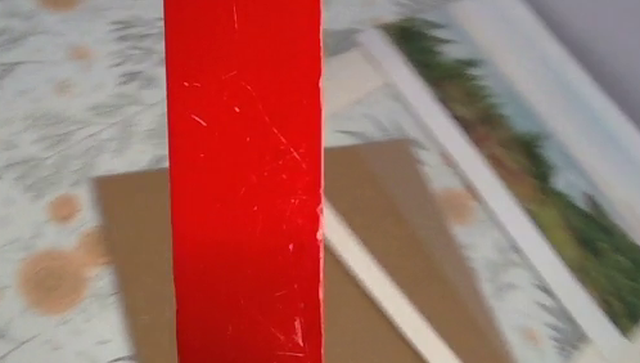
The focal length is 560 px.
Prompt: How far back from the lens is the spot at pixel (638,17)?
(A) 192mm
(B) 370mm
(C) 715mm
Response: (C)

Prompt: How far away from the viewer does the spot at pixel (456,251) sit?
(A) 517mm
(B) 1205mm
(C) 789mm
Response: (A)

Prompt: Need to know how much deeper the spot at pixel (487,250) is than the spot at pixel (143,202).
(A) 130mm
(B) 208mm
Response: (A)

